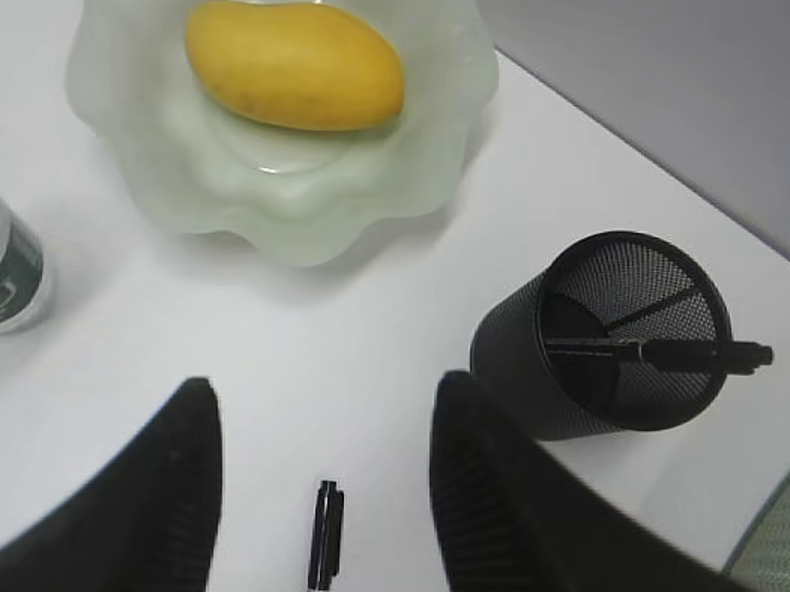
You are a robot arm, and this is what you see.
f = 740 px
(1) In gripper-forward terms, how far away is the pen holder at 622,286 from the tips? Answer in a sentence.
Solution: The forward offset of the pen holder from the gripper's fingertips along the approach axis is 21.2 cm.
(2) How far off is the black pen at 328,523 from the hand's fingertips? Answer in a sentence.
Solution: Measured from the fingertips, the black pen at 328,523 is 25.3 cm away.
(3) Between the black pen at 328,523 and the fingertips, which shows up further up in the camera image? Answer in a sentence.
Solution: In the camera image, the fingertips appear further up.
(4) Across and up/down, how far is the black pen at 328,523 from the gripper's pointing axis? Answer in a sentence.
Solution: To line the gripper up with the black pen at 328,523 in its own frame, it should move 0.1 cm to the right and 18.2 cm down.
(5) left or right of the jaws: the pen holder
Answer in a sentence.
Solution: The side of the gripper that the pen holder is on is the right.
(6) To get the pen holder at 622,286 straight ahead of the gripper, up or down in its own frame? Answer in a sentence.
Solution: To aim directly at the pen holder at 622,286, the end effector must shift, in its own frame, down.
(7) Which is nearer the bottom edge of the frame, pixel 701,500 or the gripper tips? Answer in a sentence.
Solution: Pixel 701,500 is closer to the bottom edge than the gripper tips.
